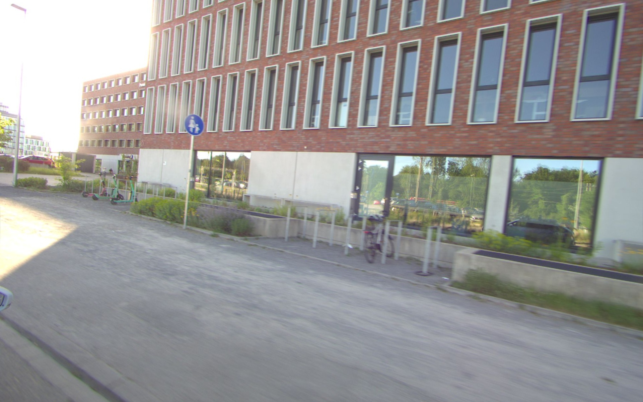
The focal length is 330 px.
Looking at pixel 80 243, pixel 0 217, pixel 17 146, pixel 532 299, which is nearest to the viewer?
pixel 532 299

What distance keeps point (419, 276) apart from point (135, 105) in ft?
232

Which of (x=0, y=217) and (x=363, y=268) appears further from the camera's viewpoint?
(x=0, y=217)

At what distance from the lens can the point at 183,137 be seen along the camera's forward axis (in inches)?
772

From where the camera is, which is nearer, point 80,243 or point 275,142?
point 80,243

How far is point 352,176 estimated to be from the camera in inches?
516

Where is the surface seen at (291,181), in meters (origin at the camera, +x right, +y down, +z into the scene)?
(-1.40, -1.26, 14.83)

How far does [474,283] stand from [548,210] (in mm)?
5602

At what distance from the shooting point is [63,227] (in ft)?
25.5

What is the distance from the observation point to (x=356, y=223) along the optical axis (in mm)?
11969

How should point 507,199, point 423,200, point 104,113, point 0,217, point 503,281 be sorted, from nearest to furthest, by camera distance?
point 503,281 < point 0,217 < point 507,199 < point 423,200 < point 104,113

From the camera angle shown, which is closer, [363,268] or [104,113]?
[363,268]

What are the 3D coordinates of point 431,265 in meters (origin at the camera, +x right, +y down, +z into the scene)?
(2.65, 1.31, 8.07)

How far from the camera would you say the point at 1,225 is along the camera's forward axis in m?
7.31

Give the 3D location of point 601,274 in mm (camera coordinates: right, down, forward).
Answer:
(5014, 1117, 5937)

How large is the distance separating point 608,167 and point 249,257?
950 centimetres

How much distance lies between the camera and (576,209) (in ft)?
30.5

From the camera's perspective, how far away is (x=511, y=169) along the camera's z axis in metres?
10.1

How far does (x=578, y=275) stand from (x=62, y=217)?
39.4 ft

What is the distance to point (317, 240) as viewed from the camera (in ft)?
33.4

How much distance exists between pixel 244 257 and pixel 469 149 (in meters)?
7.94

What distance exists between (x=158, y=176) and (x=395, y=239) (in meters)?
17.6

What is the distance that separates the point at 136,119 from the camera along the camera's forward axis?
206 ft
